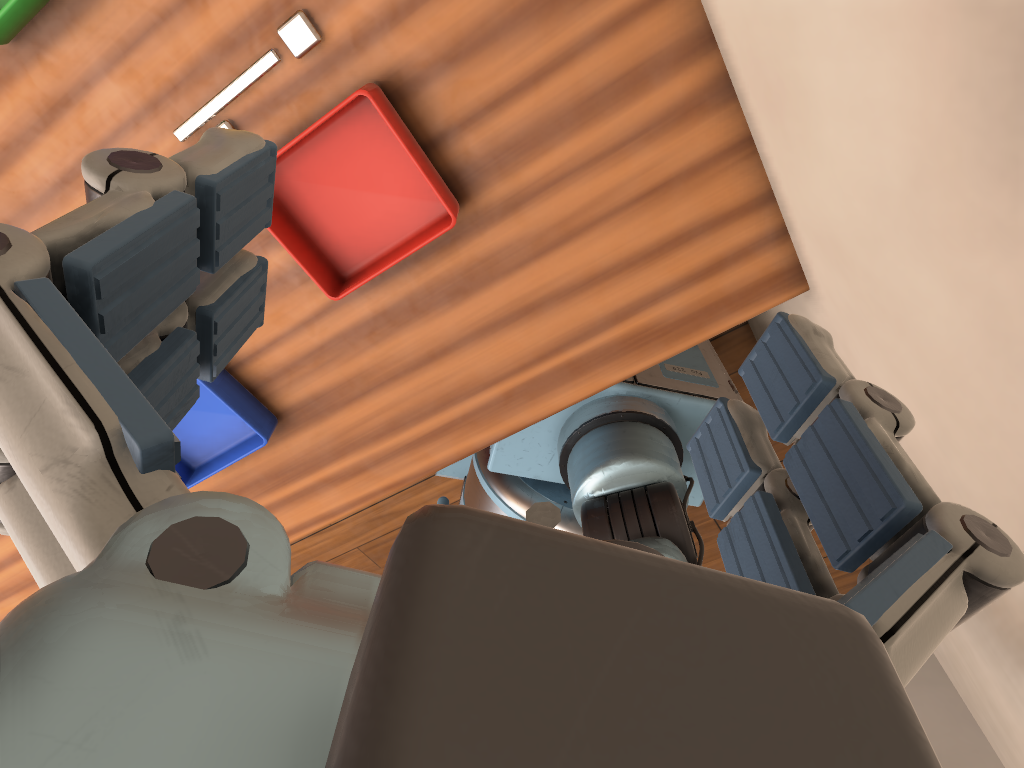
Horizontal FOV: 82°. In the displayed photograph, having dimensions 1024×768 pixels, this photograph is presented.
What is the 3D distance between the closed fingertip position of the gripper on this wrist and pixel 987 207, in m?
0.229

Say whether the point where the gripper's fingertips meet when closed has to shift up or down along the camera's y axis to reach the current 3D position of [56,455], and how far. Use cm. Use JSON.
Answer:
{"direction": "down", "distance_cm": 2.4}

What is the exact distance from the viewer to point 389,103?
0.535 meters

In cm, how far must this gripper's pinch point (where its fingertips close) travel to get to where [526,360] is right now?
55.1

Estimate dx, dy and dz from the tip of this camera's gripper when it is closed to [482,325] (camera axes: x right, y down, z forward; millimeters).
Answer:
(-34, -49, 524)

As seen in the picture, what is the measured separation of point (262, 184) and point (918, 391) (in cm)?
50.0

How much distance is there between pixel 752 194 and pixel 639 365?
0.723 ft

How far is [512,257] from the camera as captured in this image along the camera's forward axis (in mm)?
627

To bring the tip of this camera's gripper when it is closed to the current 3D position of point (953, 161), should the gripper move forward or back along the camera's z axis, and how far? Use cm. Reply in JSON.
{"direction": "forward", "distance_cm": 10.5}

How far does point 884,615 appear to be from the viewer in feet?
0.240

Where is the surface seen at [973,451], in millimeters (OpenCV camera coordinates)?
(319, 47, 408)

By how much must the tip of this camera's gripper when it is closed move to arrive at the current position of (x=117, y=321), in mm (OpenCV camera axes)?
(-57, 8, -63)

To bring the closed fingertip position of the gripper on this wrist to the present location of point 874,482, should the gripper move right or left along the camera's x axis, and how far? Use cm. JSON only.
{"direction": "right", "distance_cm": 6.2}

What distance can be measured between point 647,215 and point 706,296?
11.9 centimetres

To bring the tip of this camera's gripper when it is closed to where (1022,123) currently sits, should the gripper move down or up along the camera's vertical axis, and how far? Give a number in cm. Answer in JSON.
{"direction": "up", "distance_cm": 7.2}

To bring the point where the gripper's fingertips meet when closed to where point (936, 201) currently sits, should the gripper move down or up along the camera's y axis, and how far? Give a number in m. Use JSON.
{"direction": "up", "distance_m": 0.071}

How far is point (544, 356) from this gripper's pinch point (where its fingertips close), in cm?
54.9

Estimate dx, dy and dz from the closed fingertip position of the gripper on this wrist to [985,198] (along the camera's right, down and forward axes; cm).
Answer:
(19.6, -6.0, 9.6)

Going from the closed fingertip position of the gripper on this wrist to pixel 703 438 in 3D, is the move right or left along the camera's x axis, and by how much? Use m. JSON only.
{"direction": "right", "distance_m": 0.052}

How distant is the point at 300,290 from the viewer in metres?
0.649
